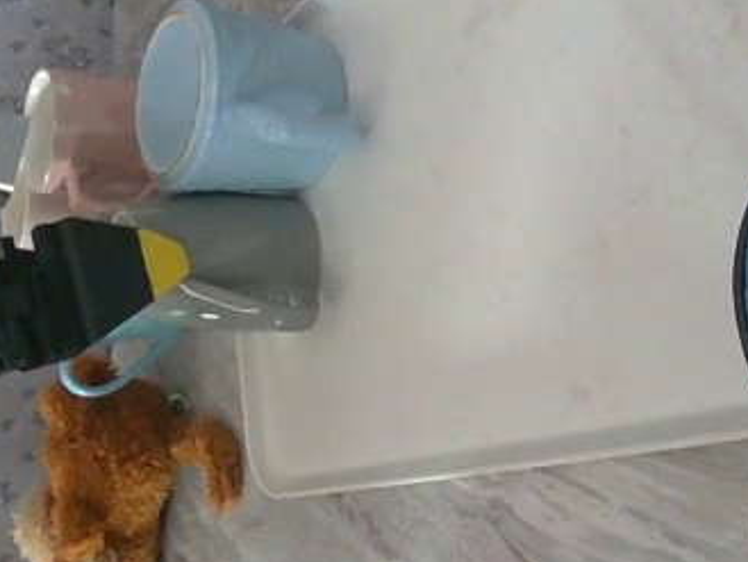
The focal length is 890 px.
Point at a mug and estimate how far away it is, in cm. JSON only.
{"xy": [242, 94], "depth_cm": 43.6}
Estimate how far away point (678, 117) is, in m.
0.307
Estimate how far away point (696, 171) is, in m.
0.300
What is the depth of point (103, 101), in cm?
59.3
